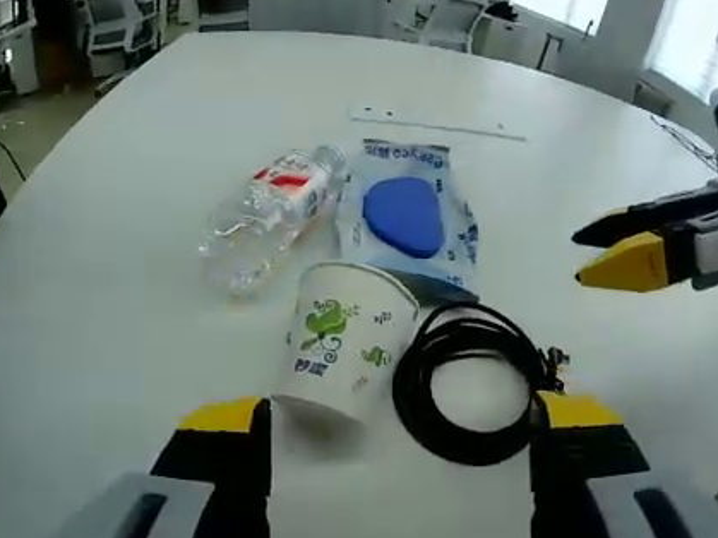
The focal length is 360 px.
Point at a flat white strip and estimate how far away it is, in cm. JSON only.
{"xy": [434, 125], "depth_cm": 52.0}
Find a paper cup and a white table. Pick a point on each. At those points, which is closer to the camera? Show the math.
Paper cup: pixel (340, 348), depth: about 17.0 cm
White table: pixel (160, 151), depth: about 35.1 cm
Comparison: 17.0 < 35.1
Answer: paper cup
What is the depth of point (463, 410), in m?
0.213
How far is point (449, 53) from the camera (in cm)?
96.1
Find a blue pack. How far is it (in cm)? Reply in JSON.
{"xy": [410, 215], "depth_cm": 33.3}
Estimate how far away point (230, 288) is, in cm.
24.1
